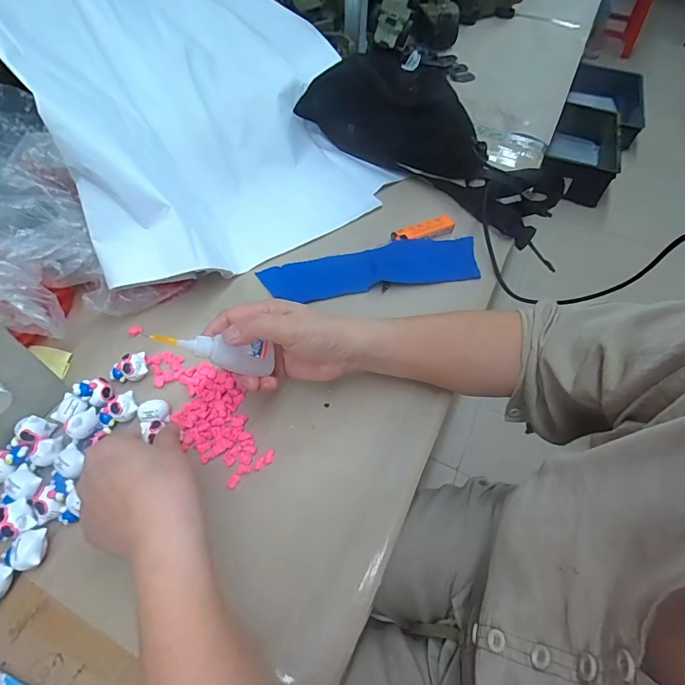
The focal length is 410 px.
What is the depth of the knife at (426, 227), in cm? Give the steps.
Opposite edges: (392, 240), (454, 221)
True size across the line of sight ≈ 8.1 cm
Apparent size = √((454 − 392)² + (240 − 221)²) = 65 px
Depth = focal length × true size / apparent size = 410 × 8.1 / 65 = 51.1 cm
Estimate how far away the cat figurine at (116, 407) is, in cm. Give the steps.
Opposite edges: (99, 418), (137, 404)
True size across the line of sight ≈ 3.6 cm
Apparent size = √((137 − 99)² + (418 − 404)²) = 40 px
Depth = focal length × true size / apparent size = 410 × 3.6 / 40 = 36.9 cm
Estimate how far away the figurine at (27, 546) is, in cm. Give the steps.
Opposite edges: (46, 527), (13, 570)
True size across the line of sight ≈ 3.9 cm
Apparent size = √((46 − 13)² + (570 − 527)²) = 54 px
Depth = focal length × true size / apparent size = 410 × 3.9 / 54 = 29.6 cm
